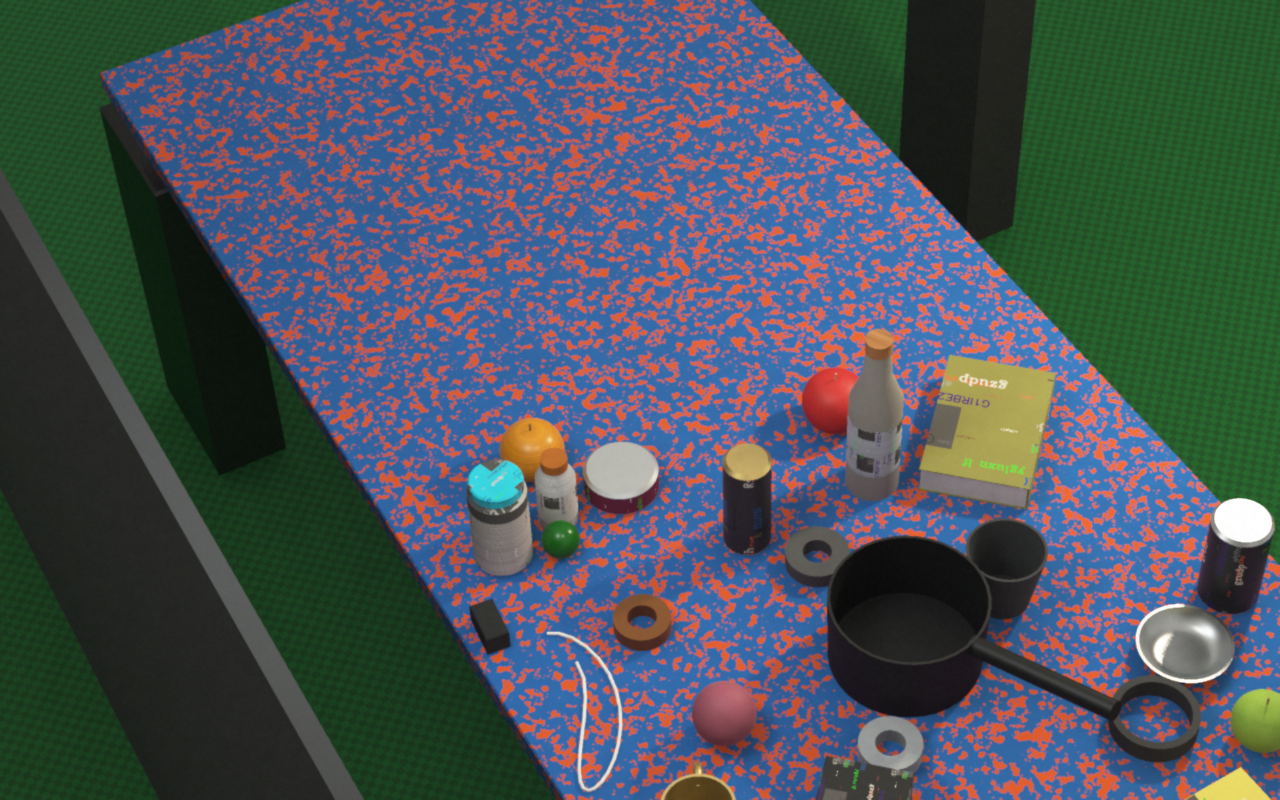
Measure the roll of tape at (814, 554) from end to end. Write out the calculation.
Real size ≈ 6.2 cm
Edges: (789, 538), (835, 568)
Size in the image = √((835 - 789)² + (568 - 538)²) = 55 px
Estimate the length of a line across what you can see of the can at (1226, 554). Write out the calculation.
Real size ≈ 6.3 cm
Edges: (1204, 549), (1265, 563)
Size in the image = √((1265 - 1204)² + (563 - 549)²) = 63 px
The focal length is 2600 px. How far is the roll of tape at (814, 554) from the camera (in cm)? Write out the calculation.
Depth = focal length · real size / size in the image = 2600 · 6.2 / 55 = 293.1 cm
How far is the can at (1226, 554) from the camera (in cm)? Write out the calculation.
Depth = focal length · real size / size in the image = 2600 · 6.3 / 63 = 260.0 cm
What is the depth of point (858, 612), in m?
2.802
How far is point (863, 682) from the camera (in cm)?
269.3
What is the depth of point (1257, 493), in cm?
380.4
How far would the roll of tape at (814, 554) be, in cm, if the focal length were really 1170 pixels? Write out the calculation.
Depth = focal length · real size / size in the image = 1170 · 6.2 / 55 = 131.9 cm
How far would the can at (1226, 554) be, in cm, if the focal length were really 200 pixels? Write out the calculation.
Depth = focal length · real size / size in the image = 200 · 6.3 / 63 = 20.0 cm
